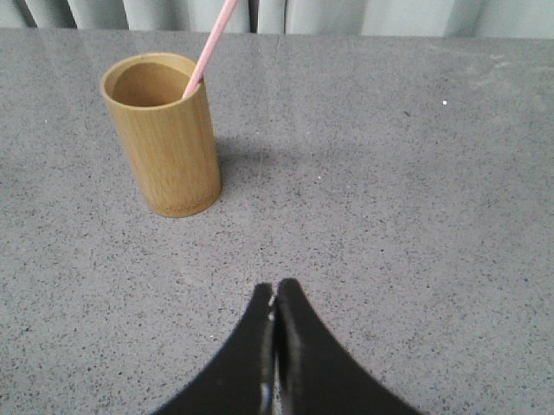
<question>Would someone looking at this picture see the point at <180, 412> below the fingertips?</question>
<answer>yes</answer>
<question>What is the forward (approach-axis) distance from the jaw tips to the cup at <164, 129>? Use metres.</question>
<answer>0.223 m</answer>
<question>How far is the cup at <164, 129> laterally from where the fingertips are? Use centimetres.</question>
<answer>8.8 cm left</answer>
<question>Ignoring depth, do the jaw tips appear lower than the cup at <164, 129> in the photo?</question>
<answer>yes</answer>
